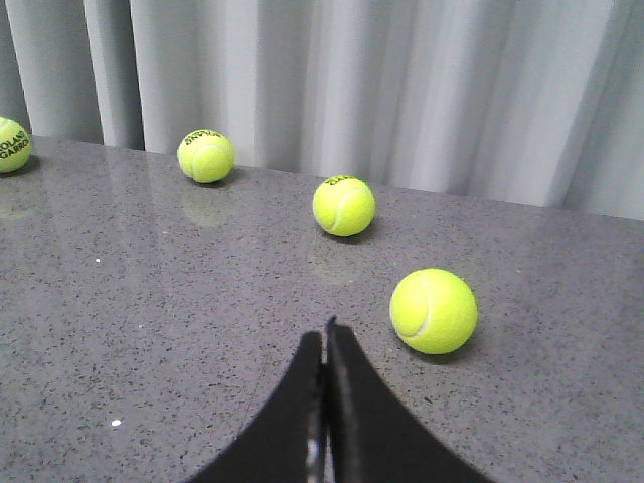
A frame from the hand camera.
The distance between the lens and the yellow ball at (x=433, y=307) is 0.369 m.
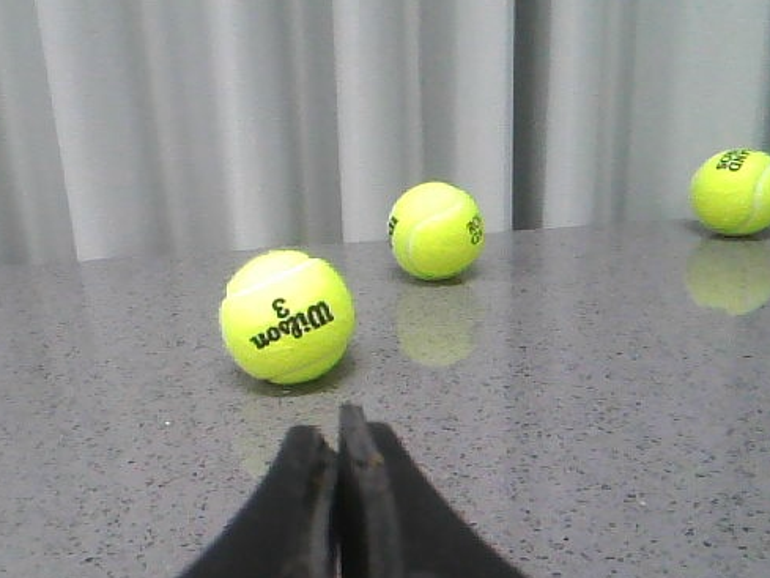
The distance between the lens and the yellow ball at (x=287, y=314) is 0.367 m.
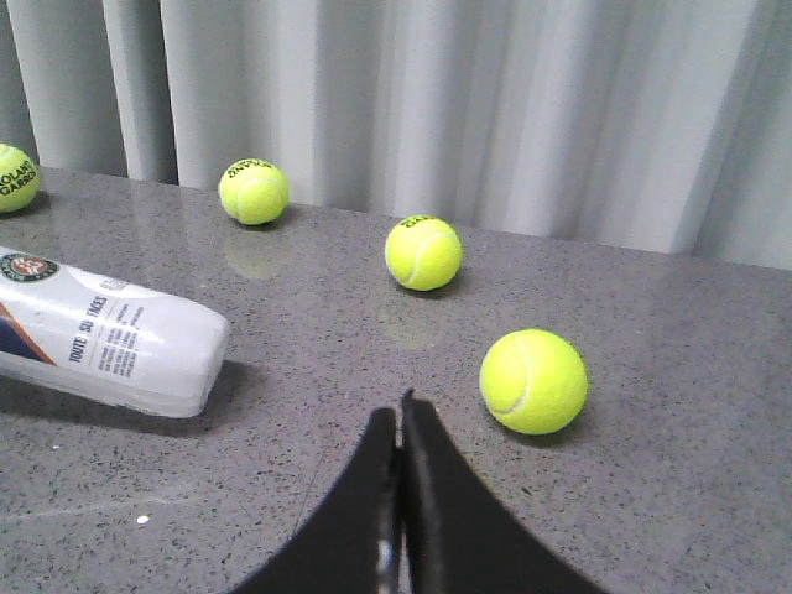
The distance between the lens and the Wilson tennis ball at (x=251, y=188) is 0.598 m.
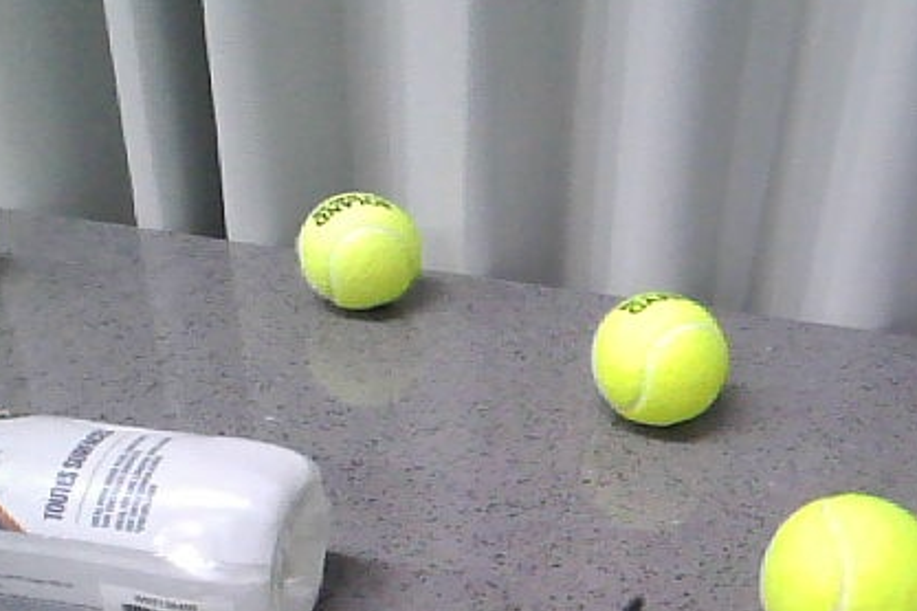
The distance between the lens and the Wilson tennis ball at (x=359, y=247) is 0.599 m.
